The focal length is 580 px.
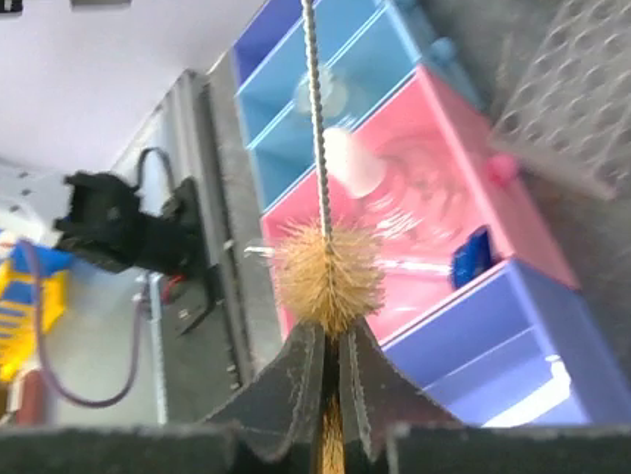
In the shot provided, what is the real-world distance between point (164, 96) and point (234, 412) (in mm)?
848

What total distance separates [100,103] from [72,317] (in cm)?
32.3

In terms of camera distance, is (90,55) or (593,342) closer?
(593,342)

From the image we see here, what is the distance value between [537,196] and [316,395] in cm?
30.4

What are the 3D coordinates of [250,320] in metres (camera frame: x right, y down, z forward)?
(-0.060, 0.078, 0.544)

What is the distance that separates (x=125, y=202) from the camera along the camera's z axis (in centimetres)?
59.1

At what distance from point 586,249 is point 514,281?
0.279 ft

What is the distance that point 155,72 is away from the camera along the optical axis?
2.748 ft

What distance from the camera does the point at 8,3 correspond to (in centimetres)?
22.7

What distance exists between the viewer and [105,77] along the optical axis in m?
0.82

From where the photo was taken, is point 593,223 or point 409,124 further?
point 409,124

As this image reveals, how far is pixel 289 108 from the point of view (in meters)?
0.47

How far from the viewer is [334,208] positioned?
0.44 m

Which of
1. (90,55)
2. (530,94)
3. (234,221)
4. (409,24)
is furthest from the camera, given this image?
(90,55)

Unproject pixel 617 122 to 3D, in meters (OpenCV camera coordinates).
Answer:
(0.160, -0.060, 0.296)

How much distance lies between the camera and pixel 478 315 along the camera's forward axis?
306 mm

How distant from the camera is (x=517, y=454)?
0.03 meters
